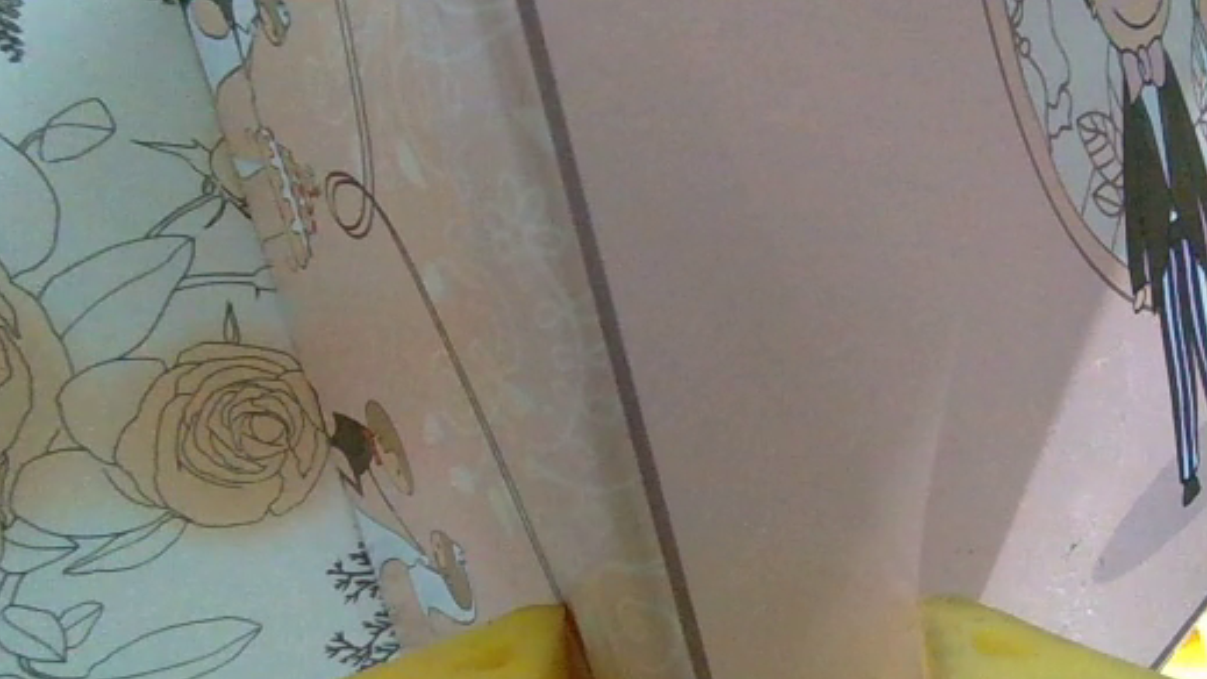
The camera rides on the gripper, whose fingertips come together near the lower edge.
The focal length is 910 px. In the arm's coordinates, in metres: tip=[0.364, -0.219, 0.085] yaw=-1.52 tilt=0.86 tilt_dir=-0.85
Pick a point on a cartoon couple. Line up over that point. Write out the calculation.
Cartoon couple: at (1189, 208)
Going straight down, the gripper lands at: (741, 651)
Gap right in the image: about 0.073 m
Gap up in the image: about 0.050 m
Image right, in the arm's axes = (cos(yaw), sin(yaw)) = (cos(-1.52), sin(-1.52)) = (0.051, -0.999)
Image up, in the arm's axes = (-sin(yaw), cos(yaw)) = (0.999, 0.051)
Move = gap right * image right + gap up * image up = 0.073 * (0.051, -0.999) + 0.050 * (0.999, 0.051) = (0.054, -0.070) m
Target = tip + move = (0.364, -0.219) + (0.054, -0.070) = (0.418, -0.289) m
Length of the move = sqrt(0.054^2 + (-0.070)^2) = 0.088 m
Already lined up (within 0.02 m)? 0.088 >= 0.02, so no
